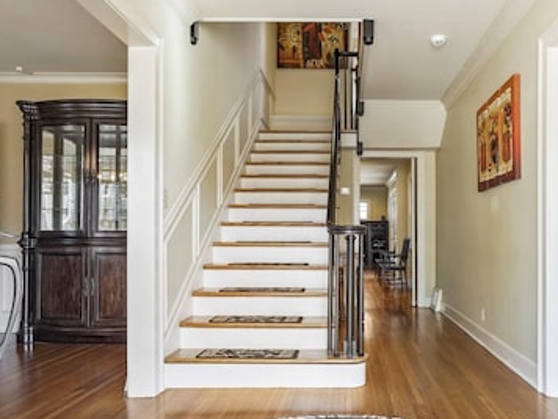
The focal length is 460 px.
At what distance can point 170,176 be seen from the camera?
3346 millimetres

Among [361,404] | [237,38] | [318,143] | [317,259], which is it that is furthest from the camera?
[318,143]

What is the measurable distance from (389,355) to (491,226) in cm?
144

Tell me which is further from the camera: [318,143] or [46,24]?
[318,143]

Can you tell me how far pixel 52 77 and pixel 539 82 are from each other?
4.81 meters

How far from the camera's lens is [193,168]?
3.88 m

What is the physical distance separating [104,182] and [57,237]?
663 millimetres

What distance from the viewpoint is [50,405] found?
288 centimetres

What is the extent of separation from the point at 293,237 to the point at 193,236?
1.03 metres

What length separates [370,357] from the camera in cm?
364

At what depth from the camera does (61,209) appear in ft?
15.6

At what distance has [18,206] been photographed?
17.3 ft

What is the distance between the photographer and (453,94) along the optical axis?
16.8 feet

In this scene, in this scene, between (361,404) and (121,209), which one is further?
(121,209)

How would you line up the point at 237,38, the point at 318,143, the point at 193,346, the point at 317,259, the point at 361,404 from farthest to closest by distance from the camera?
the point at 318,143 > the point at 237,38 > the point at 317,259 > the point at 193,346 > the point at 361,404

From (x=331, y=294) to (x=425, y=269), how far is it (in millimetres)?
3694

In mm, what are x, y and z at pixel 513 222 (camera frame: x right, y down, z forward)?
(1782, 92, 3259)

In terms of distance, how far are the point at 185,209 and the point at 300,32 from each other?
6118 millimetres

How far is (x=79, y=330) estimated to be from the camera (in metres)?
4.58

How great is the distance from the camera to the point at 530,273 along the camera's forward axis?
2.89 m

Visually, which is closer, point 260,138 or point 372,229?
point 260,138

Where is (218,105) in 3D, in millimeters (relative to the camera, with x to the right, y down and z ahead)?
(-544, -983, 4675)

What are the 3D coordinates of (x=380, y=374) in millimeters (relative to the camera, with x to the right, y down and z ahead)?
(730, 1186, 3156)
